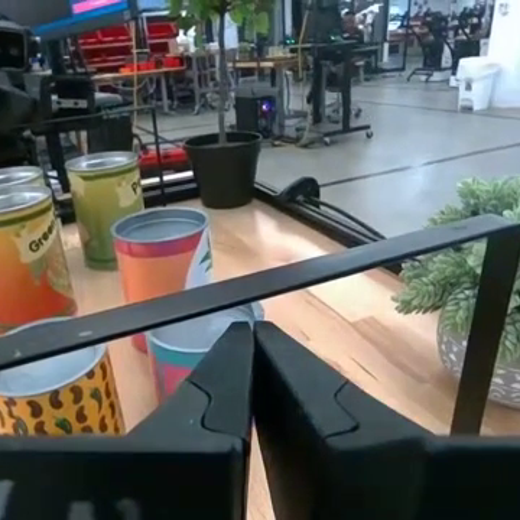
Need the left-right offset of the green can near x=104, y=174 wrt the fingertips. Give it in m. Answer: left by 0.109
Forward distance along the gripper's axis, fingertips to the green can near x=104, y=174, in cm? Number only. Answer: 32.1
